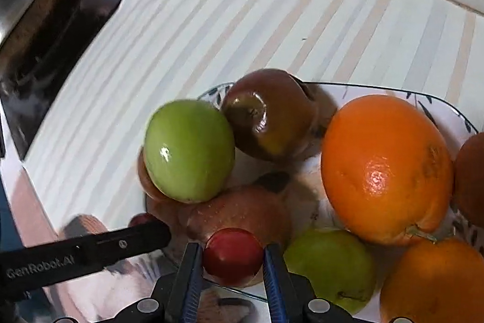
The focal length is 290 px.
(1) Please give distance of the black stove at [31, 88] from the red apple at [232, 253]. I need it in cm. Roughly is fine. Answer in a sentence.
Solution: As the crow flies, the black stove at [31, 88] to the red apple at [232, 253] is 68 cm.
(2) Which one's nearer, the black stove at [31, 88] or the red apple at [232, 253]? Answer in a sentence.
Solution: Between the black stove at [31, 88] and the red apple at [232, 253], the one more in the foreground is the red apple.
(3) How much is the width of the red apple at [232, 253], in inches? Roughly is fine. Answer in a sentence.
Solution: The true width of the red apple at [232, 253] is 1 in.
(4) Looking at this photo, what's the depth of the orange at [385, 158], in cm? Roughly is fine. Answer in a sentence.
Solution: The orange at [385, 158] appears at a camera distance of 11 cm.
